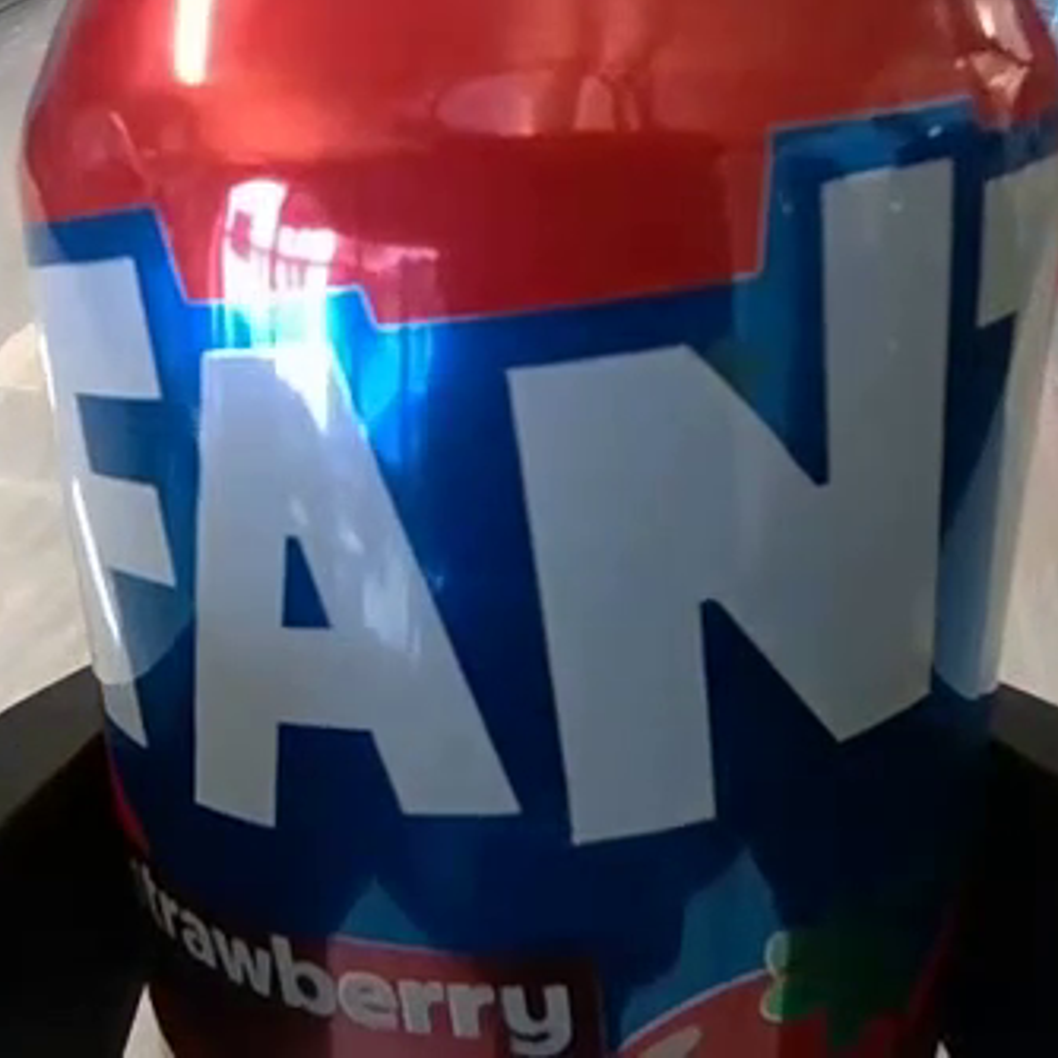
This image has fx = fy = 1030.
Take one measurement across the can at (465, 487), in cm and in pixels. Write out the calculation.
Actual size ≈ 6.0 cm
Opposite edges: (68, 487), (1018, 487)
Size in pixels = 1018 - 68 = 950 px
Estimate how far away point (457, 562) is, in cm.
5.4
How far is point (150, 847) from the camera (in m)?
0.069
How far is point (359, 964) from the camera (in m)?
0.061
